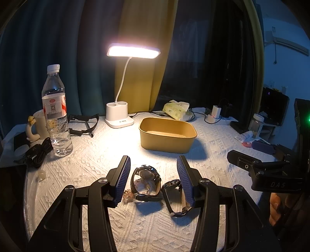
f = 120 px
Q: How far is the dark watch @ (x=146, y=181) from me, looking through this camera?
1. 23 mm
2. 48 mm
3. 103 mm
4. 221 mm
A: 4
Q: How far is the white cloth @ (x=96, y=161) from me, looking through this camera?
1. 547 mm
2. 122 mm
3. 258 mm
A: 3
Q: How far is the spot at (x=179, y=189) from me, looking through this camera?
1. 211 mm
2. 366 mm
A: 1
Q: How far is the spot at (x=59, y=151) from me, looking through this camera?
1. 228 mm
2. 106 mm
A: 1
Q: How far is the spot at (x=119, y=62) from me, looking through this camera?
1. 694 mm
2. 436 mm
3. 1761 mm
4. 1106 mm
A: 2
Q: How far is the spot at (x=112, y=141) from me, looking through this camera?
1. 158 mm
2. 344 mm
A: 2
